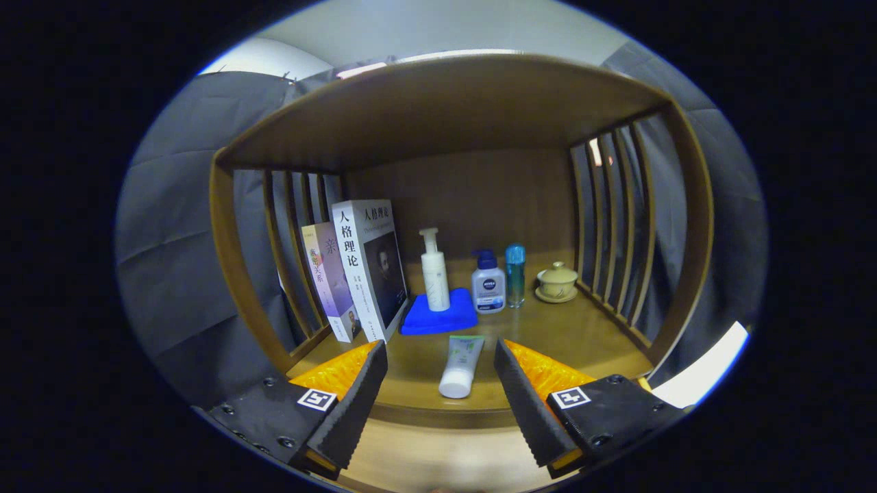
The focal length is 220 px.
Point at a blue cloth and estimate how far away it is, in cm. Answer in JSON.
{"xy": [425, 322], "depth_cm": 36.9}
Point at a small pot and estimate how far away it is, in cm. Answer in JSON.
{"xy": [556, 289], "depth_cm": 39.0}
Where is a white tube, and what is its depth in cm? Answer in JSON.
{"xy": [464, 344], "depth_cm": 29.9}
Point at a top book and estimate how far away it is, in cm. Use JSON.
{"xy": [360, 216], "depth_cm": 31.1}
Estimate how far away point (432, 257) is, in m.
0.40
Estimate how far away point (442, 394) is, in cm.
22.2
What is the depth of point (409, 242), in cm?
50.5
